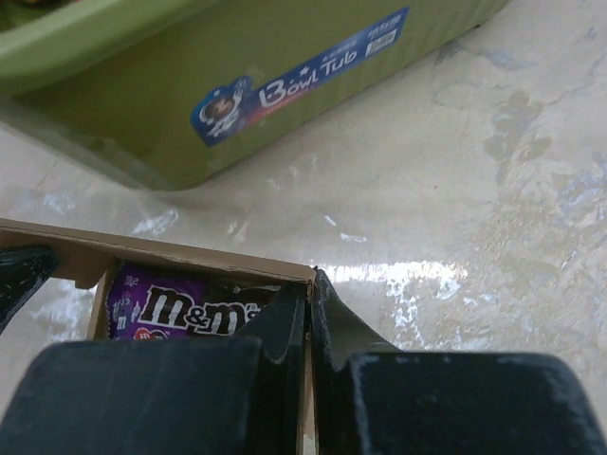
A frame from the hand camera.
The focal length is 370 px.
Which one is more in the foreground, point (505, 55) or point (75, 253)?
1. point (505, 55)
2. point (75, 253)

2

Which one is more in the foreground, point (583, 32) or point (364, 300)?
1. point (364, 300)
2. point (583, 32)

1

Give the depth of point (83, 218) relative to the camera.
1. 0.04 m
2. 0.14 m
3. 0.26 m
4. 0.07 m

3

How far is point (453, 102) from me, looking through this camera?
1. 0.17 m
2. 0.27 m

2

